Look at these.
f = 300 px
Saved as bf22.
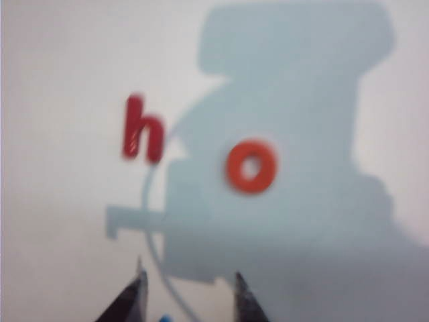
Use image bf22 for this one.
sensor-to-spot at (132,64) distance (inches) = 5.8
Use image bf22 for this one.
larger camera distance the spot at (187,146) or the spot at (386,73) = spot at (187,146)
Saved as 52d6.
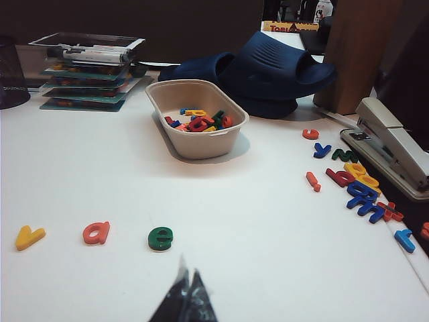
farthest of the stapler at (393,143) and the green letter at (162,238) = stapler
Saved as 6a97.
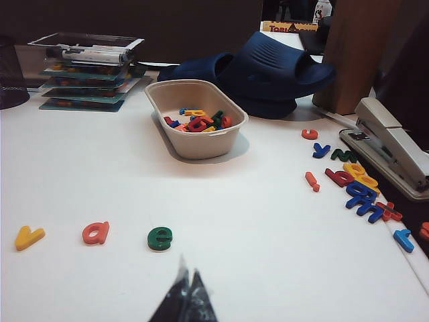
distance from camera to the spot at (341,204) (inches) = 13.3
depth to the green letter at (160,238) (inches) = 11.0
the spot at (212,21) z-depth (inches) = 24.4
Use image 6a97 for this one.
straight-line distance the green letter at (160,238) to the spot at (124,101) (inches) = 13.4
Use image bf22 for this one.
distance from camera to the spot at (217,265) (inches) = 6.1
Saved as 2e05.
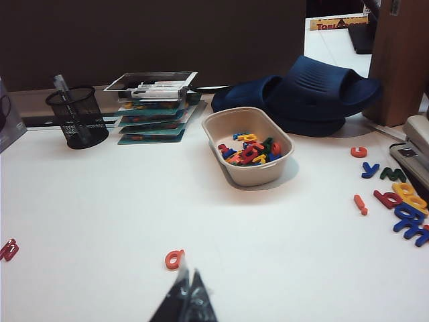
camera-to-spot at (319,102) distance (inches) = 19.6
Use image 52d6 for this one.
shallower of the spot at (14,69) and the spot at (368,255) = spot at (368,255)
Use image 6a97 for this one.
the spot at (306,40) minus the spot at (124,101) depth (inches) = 15.7
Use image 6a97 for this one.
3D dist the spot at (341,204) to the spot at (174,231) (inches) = 7.3
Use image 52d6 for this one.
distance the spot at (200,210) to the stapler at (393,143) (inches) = 9.7
